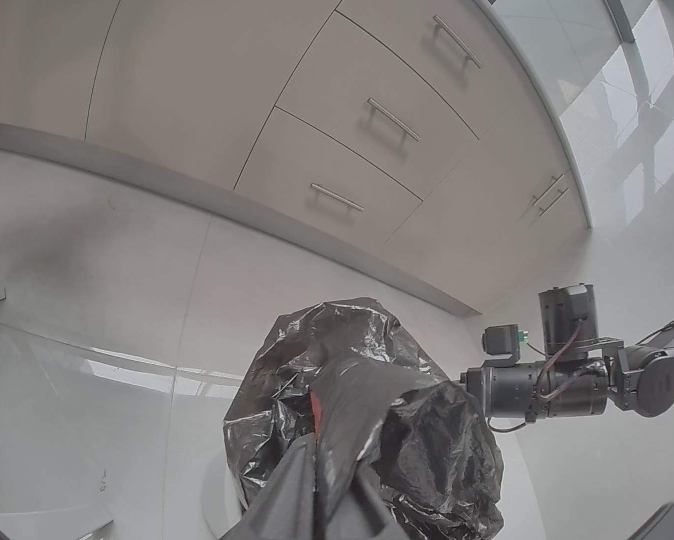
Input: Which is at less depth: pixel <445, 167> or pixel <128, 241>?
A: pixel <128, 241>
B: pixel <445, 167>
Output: A
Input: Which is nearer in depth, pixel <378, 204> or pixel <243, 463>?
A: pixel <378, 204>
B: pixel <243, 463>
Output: B
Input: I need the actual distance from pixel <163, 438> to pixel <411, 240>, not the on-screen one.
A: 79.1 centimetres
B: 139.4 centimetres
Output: A
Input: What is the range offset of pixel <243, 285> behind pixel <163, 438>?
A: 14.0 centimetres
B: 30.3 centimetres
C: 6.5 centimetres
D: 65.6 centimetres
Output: B
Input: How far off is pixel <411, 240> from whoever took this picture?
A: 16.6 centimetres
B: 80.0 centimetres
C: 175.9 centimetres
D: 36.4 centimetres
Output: B
